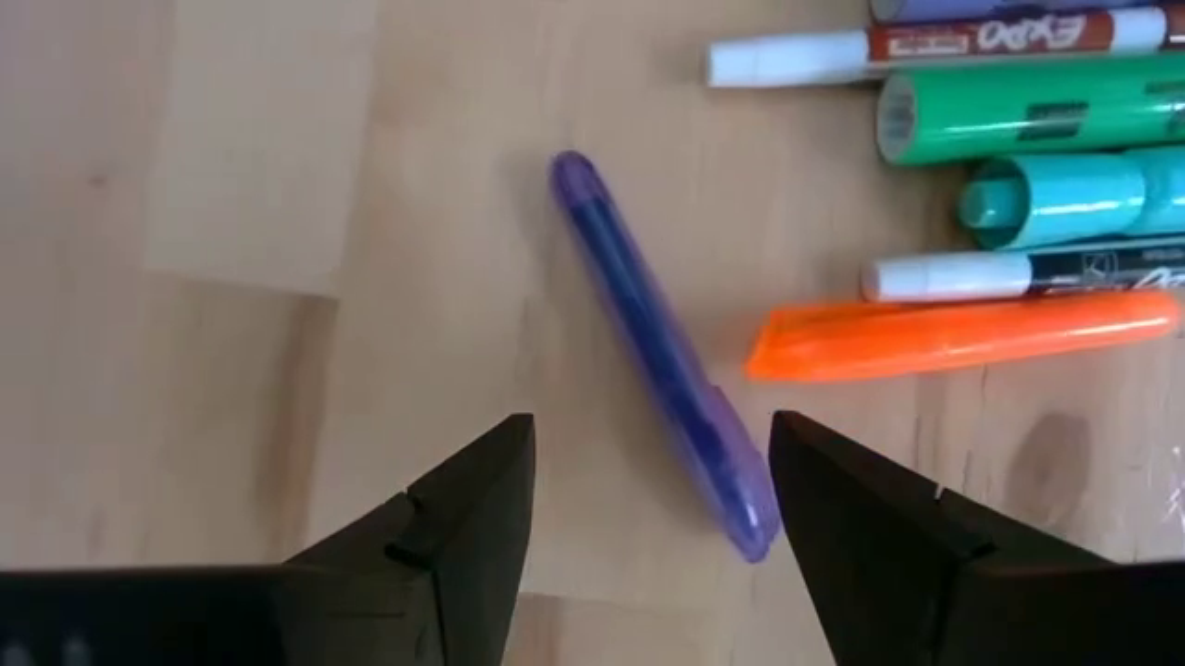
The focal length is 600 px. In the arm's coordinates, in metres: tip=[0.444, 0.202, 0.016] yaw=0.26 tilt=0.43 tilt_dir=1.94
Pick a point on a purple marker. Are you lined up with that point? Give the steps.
Purple marker: at (660, 352)
Going straight down, the gripper lands at: (656, 428)
Gap right in the picture: about 0.001 m
Gap up in the picture: about 0.016 m
Picture right, in the arm's axes = (cos(yaw), sin(yaw)) = (cos(0.26), sin(0.26)) = (0.966, 0.257)
Picture up, in the arm's axes = (-sin(yaw), cos(yaw)) = (-0.257, 0.966)
Move = gap right * picture right + gap up * picture up = 0.001 * (0.966, 0.257) + 0.016 * (-0.257, 0.966) = (-0.003, 0.016) m
Goal = tip + move = (0.444, 0.202) + (-0.003, 0.016) = (0.441, 0.218) m
Distance to move = sqrt((-0.003)^2 + 0.016^2) = 0.016 m
Lined up (within 0.02 m)? 0.016 < 0.02, so yes
